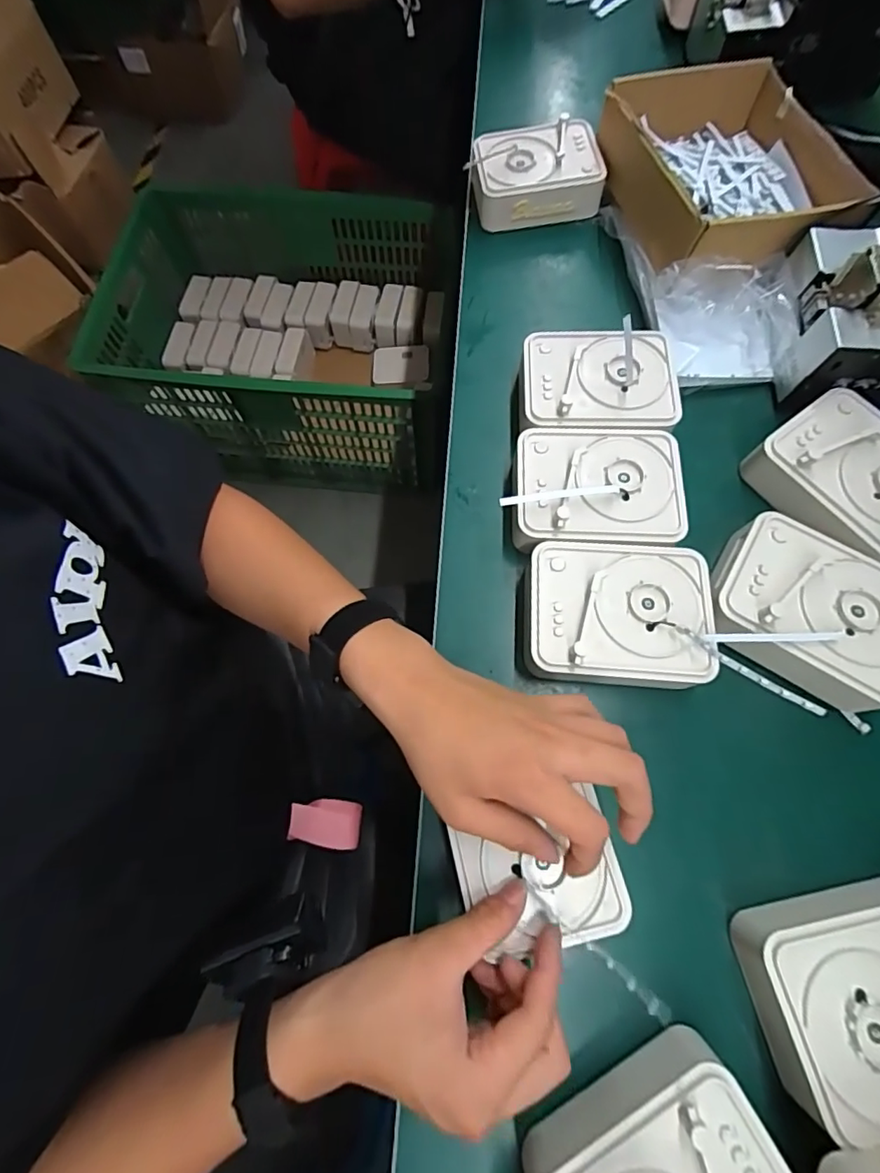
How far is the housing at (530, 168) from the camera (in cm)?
56.4
